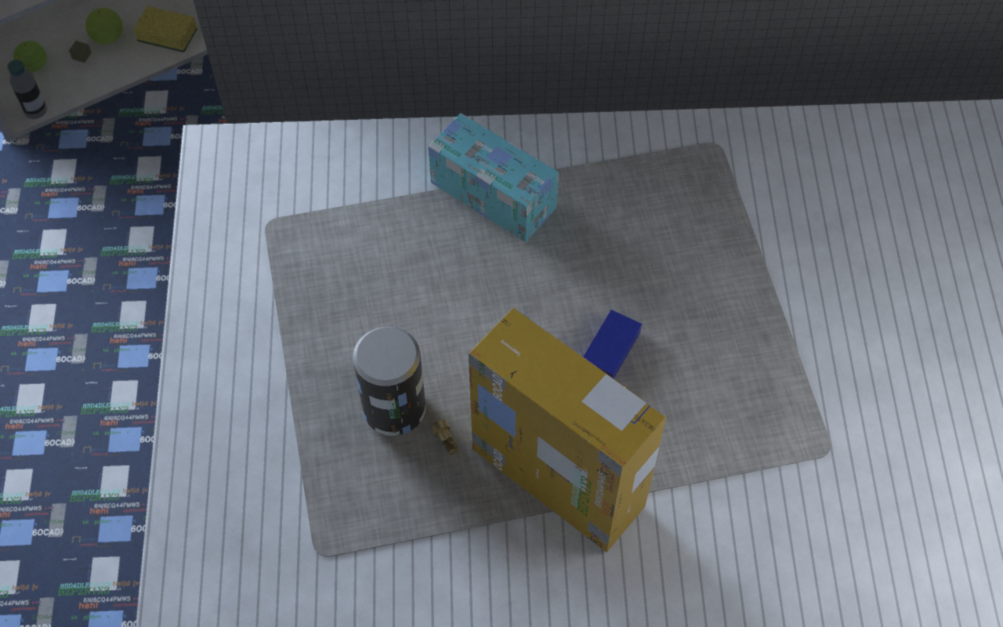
What is the direct line distance between the box @ (562,428) and the block @ (613,342)? Give it in feet. Digits only. Answer: 0.9
Could you work out the distance between the can @ (390,380) and point (189,616)? Give it in feet. Digits only. Answer: 1.0
Hey, which is nearer the camera, the block @ (613,342) or the box @ (562,428)? Answer: box
Is the can @ (390,380) more than 7 feet from where the picture was taken? Answer yes or no. Answer: No
How far back from the lens is point (560,469)? Give it in feet. Digits only. Answer: 4.3
